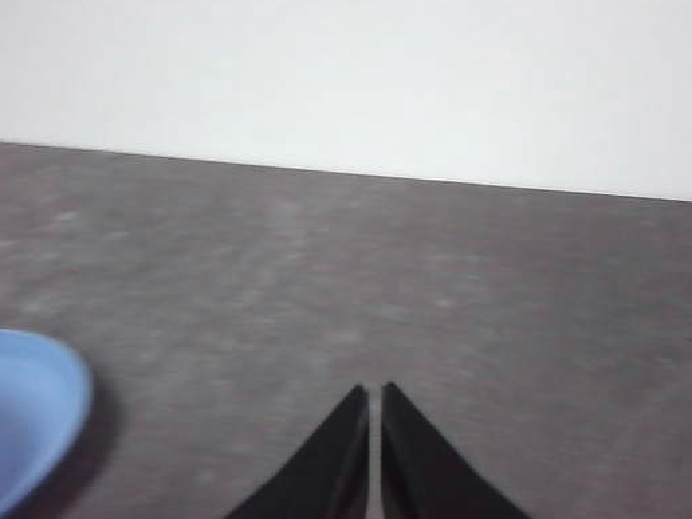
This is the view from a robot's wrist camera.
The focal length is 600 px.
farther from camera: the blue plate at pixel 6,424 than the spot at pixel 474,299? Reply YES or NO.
NO

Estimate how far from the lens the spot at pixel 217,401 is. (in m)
about 0.396 m

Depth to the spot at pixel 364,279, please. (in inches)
about 21.1 in

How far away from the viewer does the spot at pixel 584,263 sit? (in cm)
about 55.9 cm

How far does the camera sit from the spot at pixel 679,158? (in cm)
about 66.8 cm

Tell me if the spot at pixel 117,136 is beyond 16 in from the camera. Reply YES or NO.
YES

